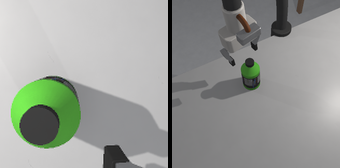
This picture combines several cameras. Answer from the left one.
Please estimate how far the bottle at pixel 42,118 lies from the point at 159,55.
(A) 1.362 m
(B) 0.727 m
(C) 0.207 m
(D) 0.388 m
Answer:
(C)
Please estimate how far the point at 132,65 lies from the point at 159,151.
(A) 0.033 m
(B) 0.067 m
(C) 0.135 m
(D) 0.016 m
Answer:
(C)
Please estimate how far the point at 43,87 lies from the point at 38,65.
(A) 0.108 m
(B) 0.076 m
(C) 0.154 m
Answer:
(A)
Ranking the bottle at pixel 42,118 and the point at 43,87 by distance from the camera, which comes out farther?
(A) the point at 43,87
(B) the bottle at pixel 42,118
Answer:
(A)
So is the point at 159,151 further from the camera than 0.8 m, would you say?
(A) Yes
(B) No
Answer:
(B)
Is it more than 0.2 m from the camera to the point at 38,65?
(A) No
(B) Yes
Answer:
(B)
